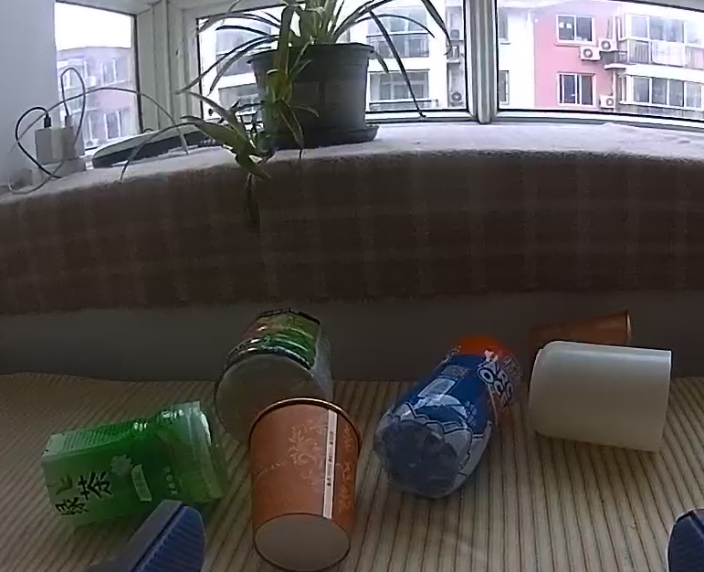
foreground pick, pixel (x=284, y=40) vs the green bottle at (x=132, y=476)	The green bottle at (x=132, y=476).
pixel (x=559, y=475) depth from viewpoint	33.9 centimetres.
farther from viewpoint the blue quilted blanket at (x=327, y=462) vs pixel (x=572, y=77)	Not in view.
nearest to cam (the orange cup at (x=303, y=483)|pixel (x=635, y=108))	The orange cup at (x=303, y=483).
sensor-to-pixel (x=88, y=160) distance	80.1 centimetres.
